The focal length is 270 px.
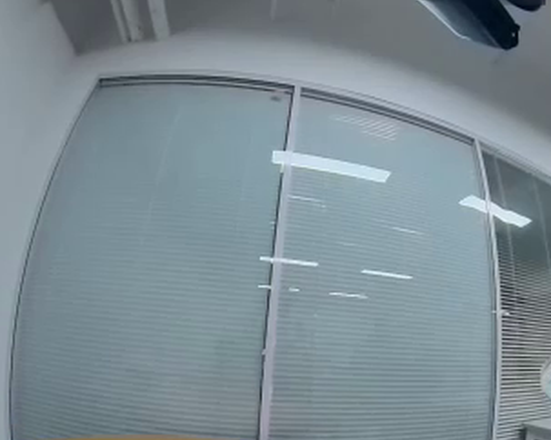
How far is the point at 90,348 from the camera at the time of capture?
0.892 meters

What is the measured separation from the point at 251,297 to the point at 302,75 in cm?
127.1

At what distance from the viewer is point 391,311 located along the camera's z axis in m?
1.029

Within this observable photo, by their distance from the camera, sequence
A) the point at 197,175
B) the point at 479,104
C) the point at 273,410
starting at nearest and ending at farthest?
the point at 273,410 < the point at 197,175 < the point at 479,104

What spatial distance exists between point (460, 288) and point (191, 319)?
1214mm

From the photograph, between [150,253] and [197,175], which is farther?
[197,175]

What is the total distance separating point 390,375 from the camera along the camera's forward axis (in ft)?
2.982

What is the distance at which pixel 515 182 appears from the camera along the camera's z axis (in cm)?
148.7

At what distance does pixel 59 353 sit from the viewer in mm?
872

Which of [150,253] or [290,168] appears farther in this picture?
[290,168]

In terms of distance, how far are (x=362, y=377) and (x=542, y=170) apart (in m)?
2.083

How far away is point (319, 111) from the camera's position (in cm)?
146.6

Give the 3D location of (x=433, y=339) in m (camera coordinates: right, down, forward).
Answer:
(0.692, 0.483, 0.989)

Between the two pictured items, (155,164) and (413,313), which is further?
(155,164)

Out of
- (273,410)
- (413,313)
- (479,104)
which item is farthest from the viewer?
(479,104)

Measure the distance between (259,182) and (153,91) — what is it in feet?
2.671

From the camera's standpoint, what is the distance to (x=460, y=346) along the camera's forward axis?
981mm

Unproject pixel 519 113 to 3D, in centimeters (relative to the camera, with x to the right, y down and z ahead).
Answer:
(190.2, -104.0, 182.9)

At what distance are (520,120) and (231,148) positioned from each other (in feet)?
7.300

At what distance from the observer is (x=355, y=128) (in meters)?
1.443

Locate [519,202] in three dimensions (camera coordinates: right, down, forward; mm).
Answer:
(1517, -227, 1419)

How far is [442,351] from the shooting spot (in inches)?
38.03

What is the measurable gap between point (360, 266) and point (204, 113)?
1.045m
